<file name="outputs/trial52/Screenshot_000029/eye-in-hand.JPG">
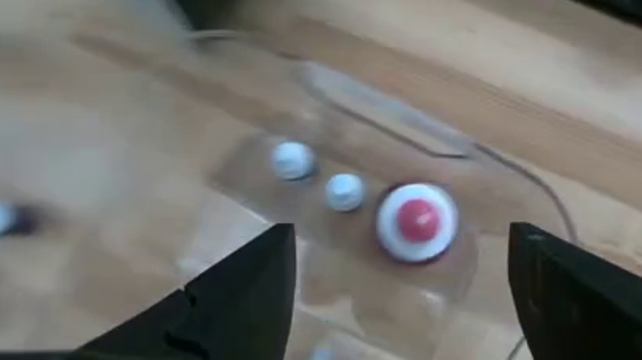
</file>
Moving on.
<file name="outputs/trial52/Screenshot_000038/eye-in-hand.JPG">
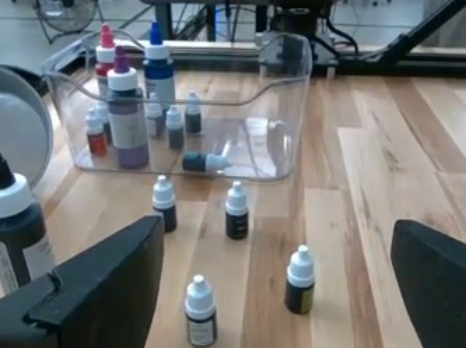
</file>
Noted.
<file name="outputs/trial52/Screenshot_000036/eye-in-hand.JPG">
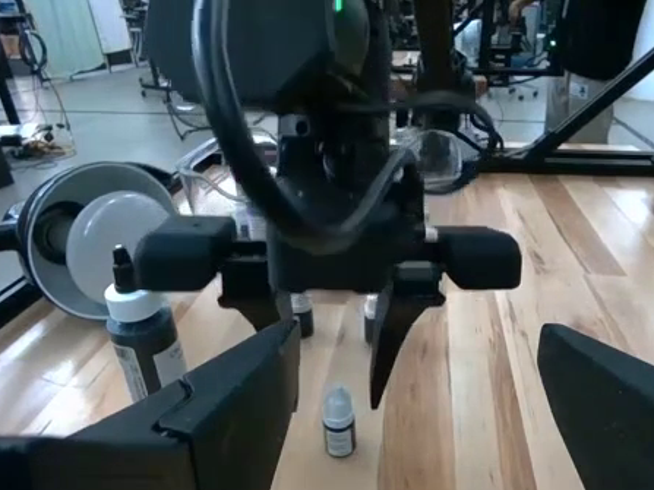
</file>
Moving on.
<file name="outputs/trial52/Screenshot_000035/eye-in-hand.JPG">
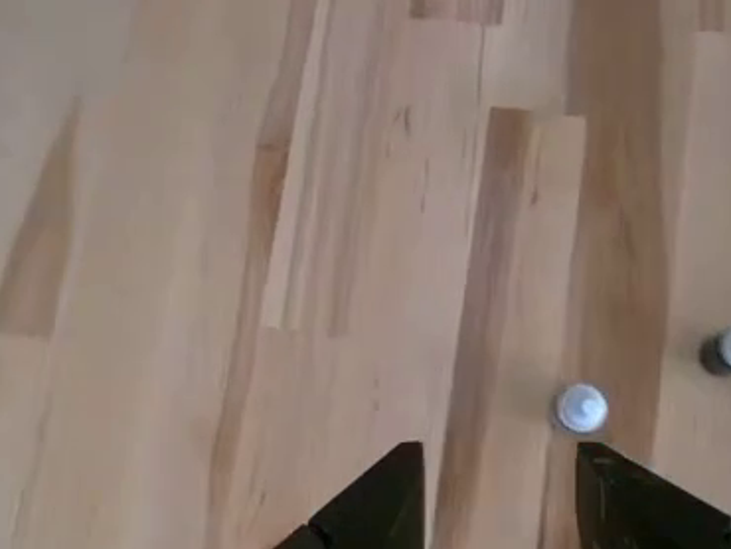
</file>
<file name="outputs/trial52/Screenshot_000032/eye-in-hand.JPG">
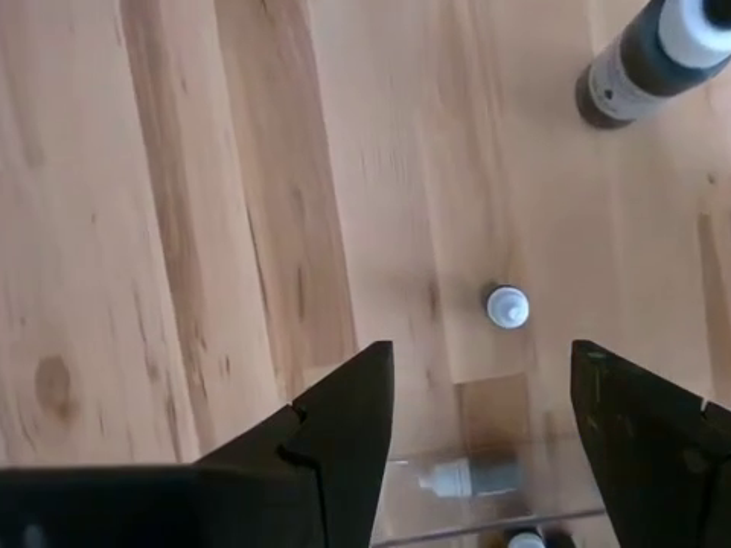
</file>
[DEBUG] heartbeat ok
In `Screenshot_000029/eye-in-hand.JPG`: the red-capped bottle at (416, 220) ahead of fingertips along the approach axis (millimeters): 94
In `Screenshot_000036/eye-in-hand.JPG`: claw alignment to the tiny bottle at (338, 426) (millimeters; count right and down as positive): [-37, +120]
